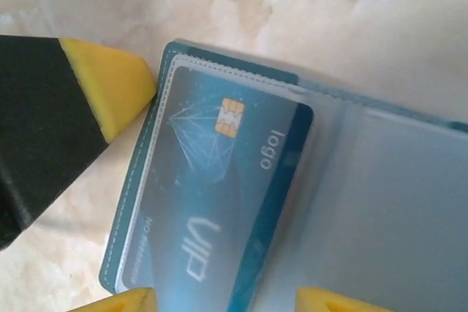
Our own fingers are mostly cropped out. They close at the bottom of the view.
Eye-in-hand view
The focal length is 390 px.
- fingertip distance (the teal card holder near (423, 215)) (mm): 52
- tool-frame planar gripper move to the dark teal credit card near (215, 215) (mm; use signs: + is right and up): (-3, 2)
- the dark teal credit card near (215, 215) forward separation from the fingertips along the gripper's axis (mm): 36
